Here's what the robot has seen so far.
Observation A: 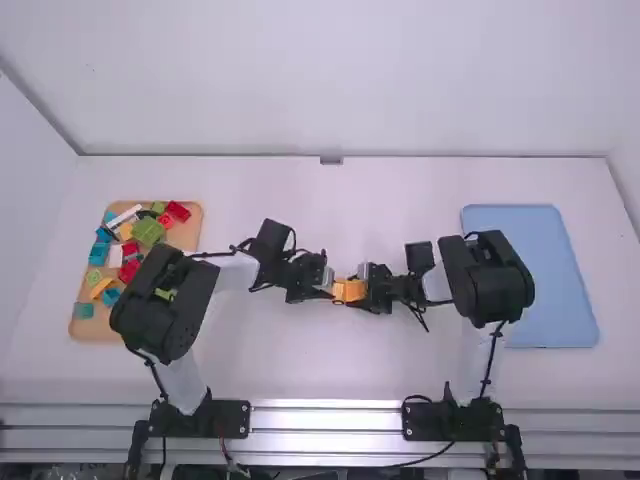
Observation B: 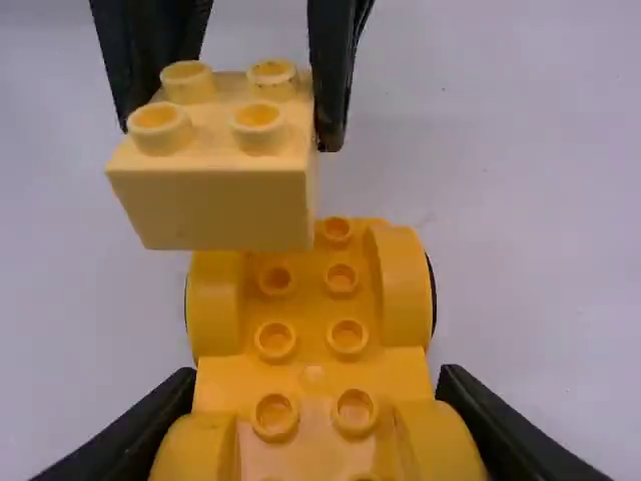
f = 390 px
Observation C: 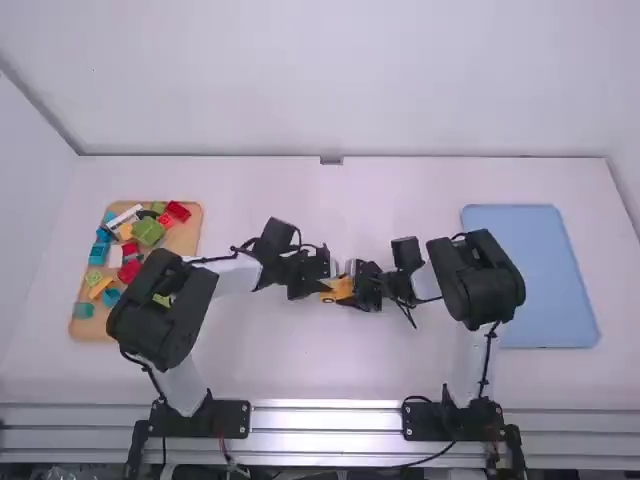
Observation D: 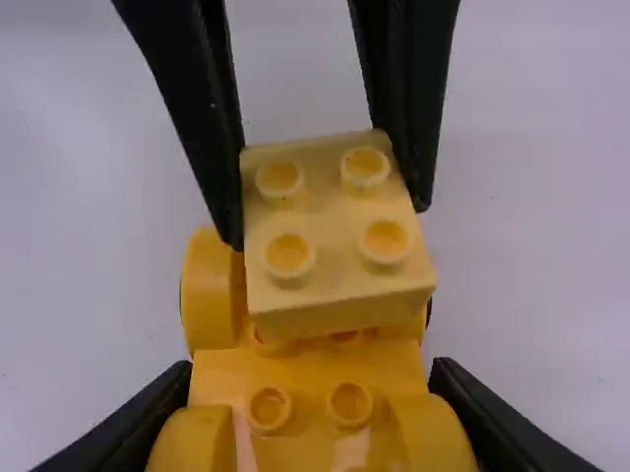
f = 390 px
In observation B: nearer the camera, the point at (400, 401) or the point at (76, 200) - The point at (400, 401).
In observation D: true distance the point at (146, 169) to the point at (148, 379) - 0.08 m.
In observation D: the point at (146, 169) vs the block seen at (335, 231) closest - The block seen at (335, 231).
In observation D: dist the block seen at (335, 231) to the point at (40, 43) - 0.25 m.
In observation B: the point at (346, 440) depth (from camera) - 0.08 m.
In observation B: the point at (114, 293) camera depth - 0.13 m.
